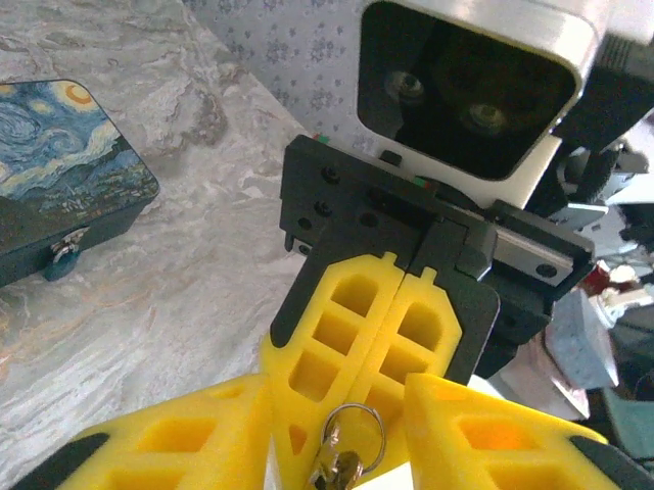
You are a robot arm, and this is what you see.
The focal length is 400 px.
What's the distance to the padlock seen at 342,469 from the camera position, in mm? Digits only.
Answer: 88
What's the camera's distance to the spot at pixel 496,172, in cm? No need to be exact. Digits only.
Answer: 10
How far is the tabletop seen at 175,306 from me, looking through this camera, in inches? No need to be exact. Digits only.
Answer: 16
